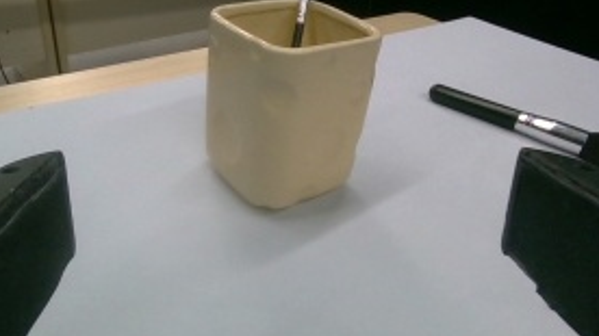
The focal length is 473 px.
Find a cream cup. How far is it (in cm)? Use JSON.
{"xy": [291, 103], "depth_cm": 24.6}
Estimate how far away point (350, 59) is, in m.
0.25
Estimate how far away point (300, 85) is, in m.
0.24
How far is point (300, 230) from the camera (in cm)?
28.3
